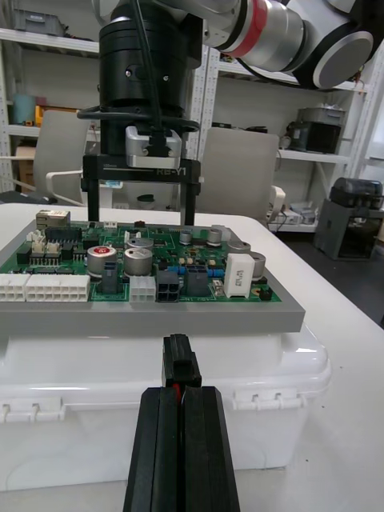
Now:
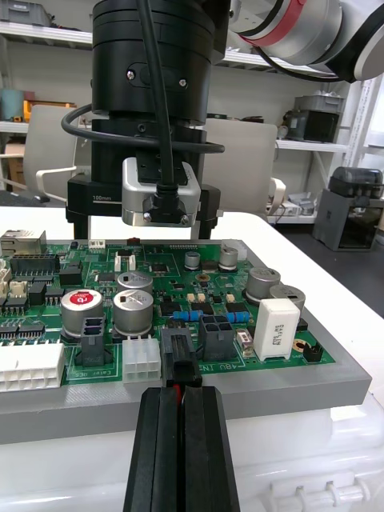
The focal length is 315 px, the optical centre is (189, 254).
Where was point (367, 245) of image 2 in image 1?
[367, 255]
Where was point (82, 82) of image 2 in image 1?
[89, 88]
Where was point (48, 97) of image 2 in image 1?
[59, 103]
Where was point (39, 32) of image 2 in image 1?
[53, 41]
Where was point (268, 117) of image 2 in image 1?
[271, 127]
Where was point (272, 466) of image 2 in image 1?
[235, 378]
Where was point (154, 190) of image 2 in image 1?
moved
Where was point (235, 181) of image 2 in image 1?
[237, 187]
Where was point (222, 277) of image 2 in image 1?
[208, 250]
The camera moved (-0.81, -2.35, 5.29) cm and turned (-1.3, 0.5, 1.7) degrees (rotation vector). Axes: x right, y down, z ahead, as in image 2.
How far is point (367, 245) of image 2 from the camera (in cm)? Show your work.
In image 1: (367, 255)
Lens distortion: small
Without the rotation = (367, 255) rotated by (1.3, -0.5, -1.7) degrees = (363, 243)
Parallax in x = 363 - 367 = -4 px, too small to triangulate
Estimated depth ~ 276.5 cm
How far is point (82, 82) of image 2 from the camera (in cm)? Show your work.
In image 1: (89, 88)
Lens distortion: small
Without the rotation = (89, 88) rotated by (1.3, -0.5, -1.7) degrees = (80, 81)
Parallax in x = 80 - 82 = -2 px, too small to triangulate
Estimated depth ~ 232.6 cm
